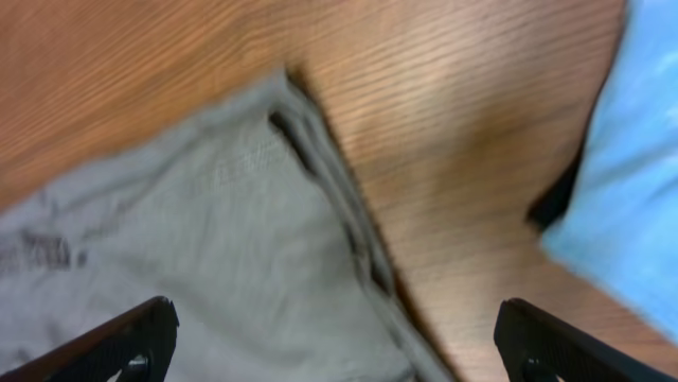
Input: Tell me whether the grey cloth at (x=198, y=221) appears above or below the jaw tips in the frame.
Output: above
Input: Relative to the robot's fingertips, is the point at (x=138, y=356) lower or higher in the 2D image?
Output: lower
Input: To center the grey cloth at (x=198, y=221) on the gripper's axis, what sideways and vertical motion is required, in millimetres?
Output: left: 100mm, down: 52mm
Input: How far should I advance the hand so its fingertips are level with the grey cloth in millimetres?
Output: 143mm
